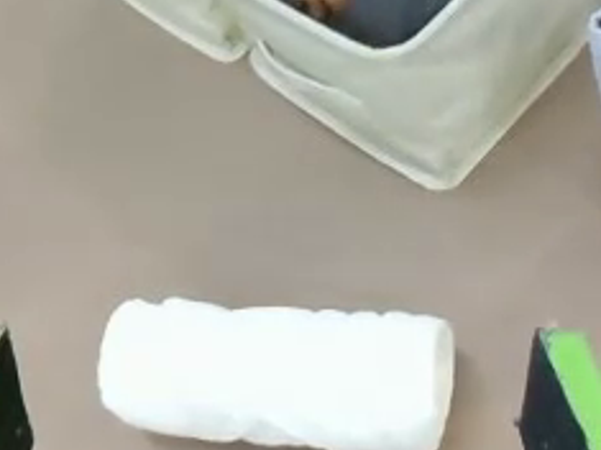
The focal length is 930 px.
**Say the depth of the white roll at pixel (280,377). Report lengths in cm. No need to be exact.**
About 50cm

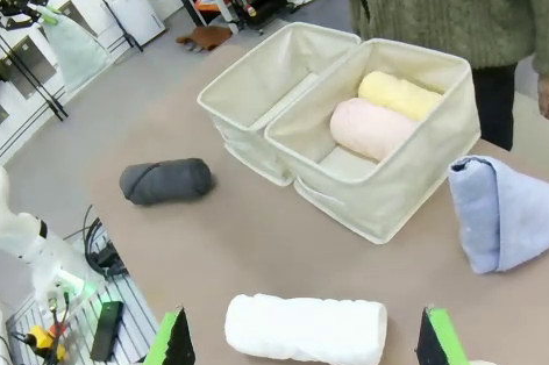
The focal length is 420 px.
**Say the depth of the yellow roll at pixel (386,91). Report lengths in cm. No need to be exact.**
About 69cm

